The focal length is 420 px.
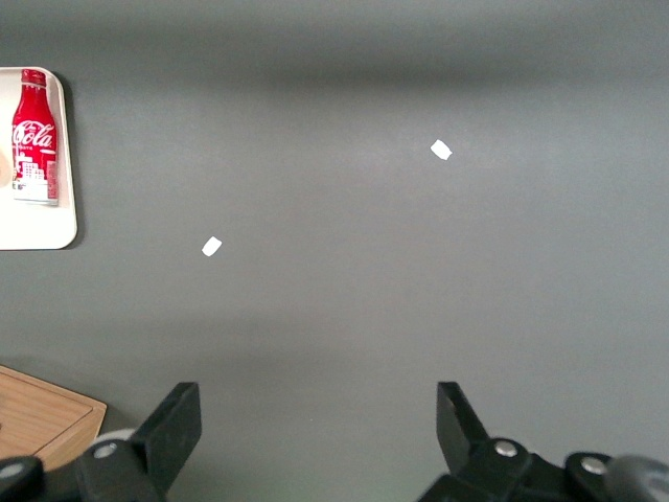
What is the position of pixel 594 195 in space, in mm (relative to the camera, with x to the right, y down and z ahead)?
(356, -74, 587)

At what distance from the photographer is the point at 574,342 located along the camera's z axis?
2.032 ft

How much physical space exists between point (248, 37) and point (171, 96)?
0.424 ft

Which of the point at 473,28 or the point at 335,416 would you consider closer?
the point at 473,28

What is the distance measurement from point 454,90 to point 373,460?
558 millimetres

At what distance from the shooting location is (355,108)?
1.855 ft

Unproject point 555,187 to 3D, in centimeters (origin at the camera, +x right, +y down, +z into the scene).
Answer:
(30.0, -8.4, 58.4)

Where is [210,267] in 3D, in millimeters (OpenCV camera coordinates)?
(-186, 27, 592)

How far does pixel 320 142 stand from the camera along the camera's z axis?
57.1 centimetres

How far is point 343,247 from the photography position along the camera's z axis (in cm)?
59.1

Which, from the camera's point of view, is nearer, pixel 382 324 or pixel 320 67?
pixel 320 67

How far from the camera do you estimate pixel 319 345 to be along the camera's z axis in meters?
0.613

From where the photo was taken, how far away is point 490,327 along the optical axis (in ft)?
2.011

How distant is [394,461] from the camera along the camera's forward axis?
645 mm

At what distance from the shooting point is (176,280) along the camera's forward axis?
0.594 m

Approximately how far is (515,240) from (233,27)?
48.2 cm

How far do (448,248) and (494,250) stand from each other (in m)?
0.066

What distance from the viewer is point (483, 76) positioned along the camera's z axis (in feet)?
1.842

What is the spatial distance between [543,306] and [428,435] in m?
0.264

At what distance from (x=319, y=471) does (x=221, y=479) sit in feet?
0.504

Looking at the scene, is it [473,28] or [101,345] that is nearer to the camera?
[473,28]
